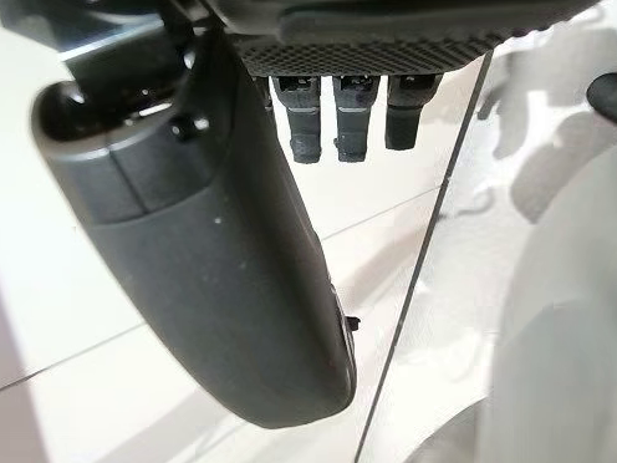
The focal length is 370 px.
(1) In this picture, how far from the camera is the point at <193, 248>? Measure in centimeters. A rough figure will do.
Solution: around 6 cm
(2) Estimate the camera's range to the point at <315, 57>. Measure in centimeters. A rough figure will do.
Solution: around 9 cm
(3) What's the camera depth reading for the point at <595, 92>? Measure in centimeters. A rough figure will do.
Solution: around 60 cm
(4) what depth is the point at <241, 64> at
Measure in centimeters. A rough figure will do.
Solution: around 6 cm
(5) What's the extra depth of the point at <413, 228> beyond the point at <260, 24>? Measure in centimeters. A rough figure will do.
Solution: around 56 cm
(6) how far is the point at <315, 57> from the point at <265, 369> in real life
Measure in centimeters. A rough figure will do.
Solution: around 7 cm
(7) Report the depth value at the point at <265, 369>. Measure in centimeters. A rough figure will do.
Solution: around 8 cm
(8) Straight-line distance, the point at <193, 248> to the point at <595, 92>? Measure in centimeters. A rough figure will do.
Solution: around 77 cm
